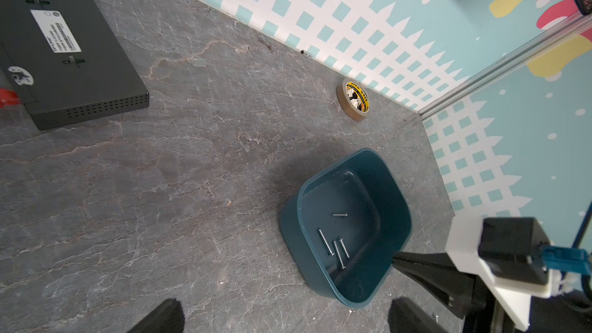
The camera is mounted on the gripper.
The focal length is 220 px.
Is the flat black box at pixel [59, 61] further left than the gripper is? Yes.
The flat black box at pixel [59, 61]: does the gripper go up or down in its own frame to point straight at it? Up.
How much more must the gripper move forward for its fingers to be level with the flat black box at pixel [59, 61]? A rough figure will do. Roughly 7 inches.
